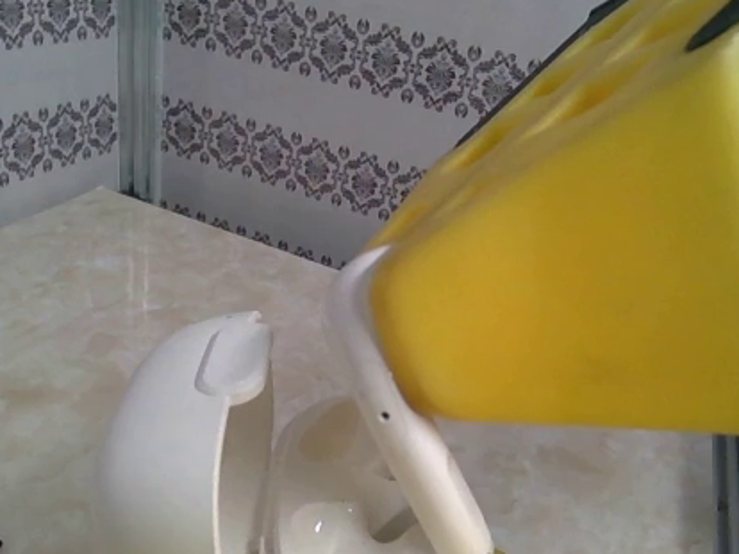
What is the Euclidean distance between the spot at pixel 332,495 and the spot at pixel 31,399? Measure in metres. About 0.487 metres.
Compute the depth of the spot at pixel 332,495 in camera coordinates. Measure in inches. About 3.0 inches.
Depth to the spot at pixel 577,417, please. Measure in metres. About 0.063 metres.
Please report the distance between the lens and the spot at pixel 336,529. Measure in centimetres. About 7.3 centimetres.
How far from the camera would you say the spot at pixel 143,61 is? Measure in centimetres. About 82.8 centimetres.
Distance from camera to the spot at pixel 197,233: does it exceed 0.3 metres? Yep.
